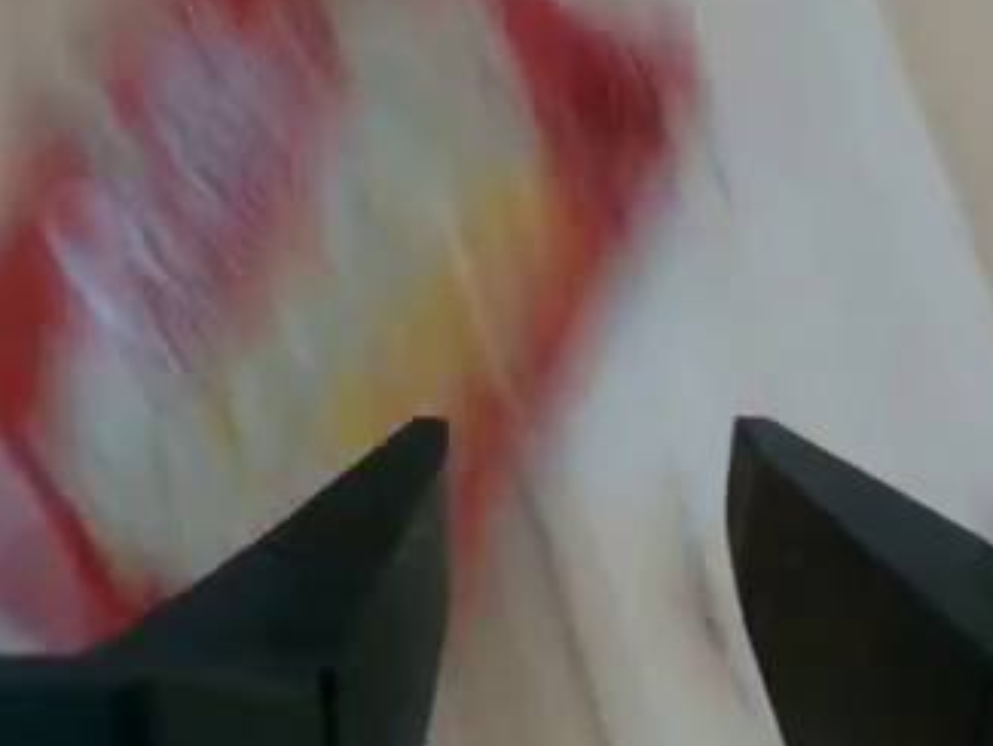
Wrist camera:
Question: Relative move from jaws to the red popcorn bag at x=319, y=212? Use cm. Reply in plain English.
Answer: My fingers reach the red popcorn bag at x=319, y=212 once I move 4.5 centimeters left, 0.3 centimeters up and 8.6 centimeters forward.

